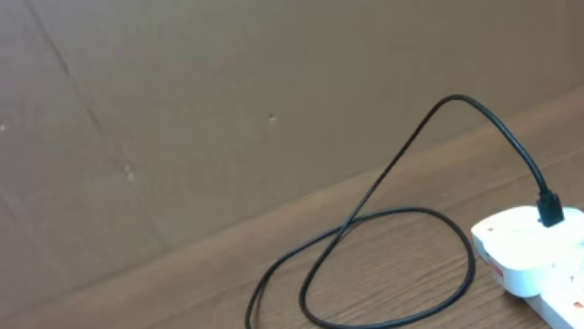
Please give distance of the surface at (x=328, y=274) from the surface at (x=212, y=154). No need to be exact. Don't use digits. twenty-four centimetres
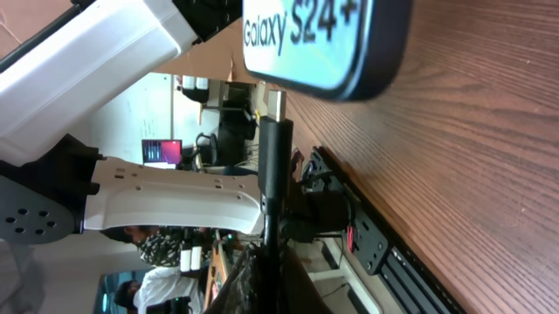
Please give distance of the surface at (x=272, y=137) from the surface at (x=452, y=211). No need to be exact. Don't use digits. thirty centimetres
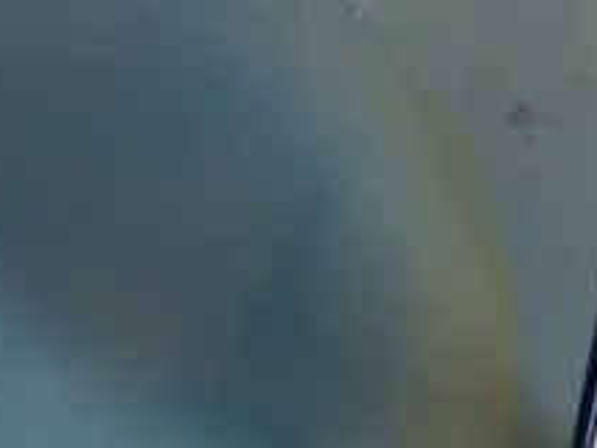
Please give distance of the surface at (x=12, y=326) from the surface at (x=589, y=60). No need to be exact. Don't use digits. five centimetres
